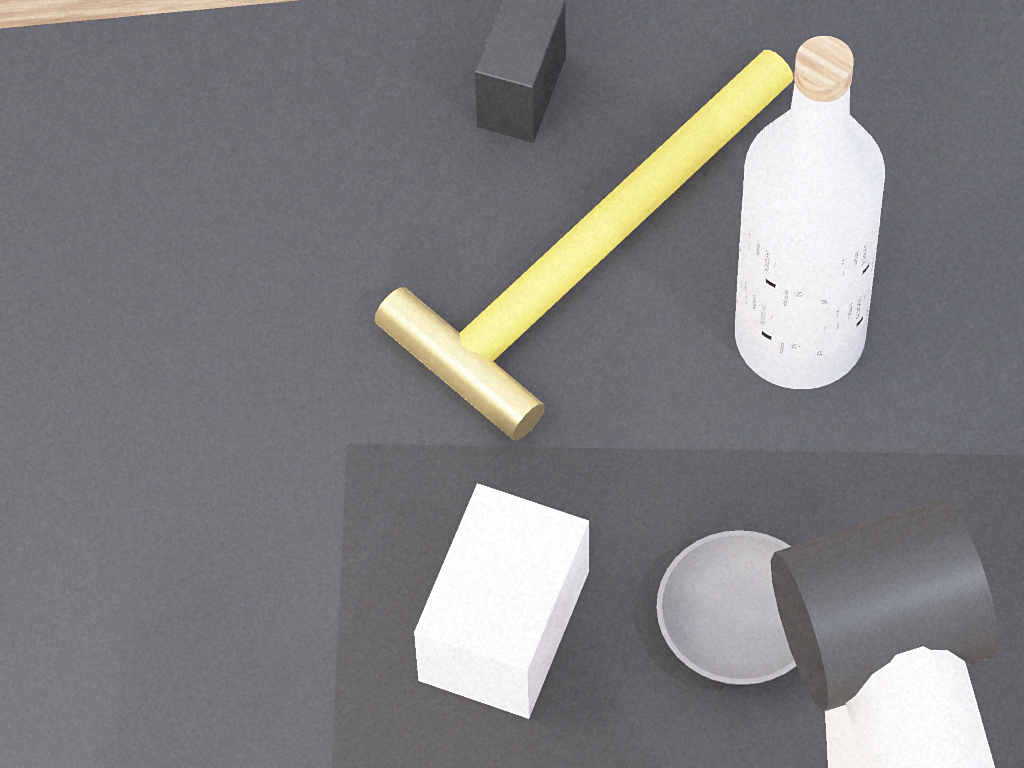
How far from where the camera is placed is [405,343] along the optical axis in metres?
2.566

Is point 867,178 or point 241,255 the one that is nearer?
point 867,178

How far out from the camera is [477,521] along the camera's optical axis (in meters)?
2.457

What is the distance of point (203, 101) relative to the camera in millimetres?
2662

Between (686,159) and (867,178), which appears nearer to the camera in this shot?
(867,178)

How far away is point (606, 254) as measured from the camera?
259.8 cm

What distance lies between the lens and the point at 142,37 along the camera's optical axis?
2682 mm

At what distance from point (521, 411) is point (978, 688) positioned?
0.988 ft

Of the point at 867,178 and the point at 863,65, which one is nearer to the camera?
the point at 867,178

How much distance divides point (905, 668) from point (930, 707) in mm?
22

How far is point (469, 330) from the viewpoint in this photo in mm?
2561

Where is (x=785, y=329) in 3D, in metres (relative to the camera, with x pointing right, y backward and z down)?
(0.153, -2.506, -0.031)

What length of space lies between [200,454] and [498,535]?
0.204 metres

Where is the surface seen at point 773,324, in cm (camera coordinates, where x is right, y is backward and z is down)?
(14.7, -250.8, -3.3)

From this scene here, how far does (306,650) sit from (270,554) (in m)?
0.063

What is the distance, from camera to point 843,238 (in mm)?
2415

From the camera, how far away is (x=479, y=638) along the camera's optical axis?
2.425 meters
